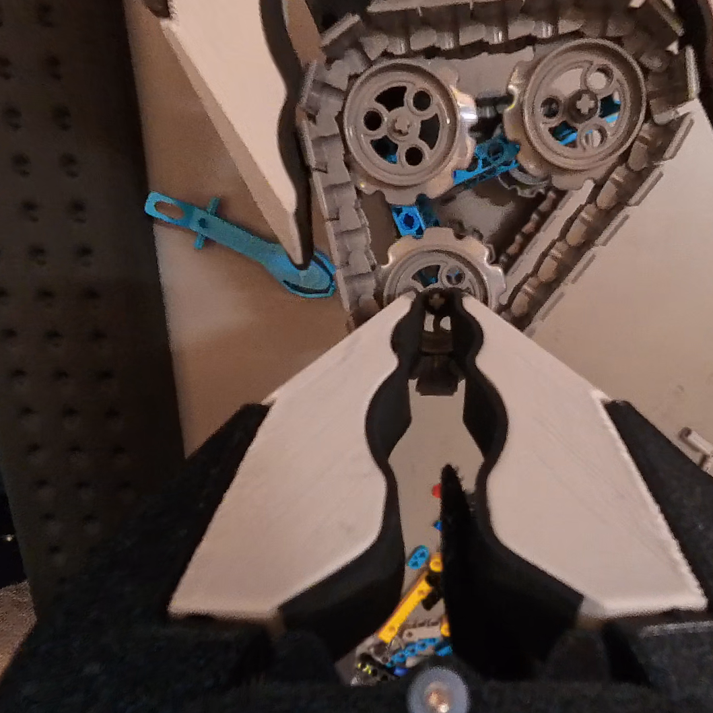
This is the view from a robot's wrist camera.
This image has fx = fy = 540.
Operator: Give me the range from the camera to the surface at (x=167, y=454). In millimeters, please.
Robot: 329 millimeters
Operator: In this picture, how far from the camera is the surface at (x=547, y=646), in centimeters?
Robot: 6.7 centimeters
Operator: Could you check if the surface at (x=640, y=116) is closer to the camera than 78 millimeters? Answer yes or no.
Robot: no
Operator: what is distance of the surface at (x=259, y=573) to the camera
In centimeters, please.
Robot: 7.0 centimeters
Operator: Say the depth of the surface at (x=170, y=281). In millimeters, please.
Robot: 314 millimeters
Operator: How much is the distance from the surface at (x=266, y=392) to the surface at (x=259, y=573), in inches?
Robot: 10.0 inches
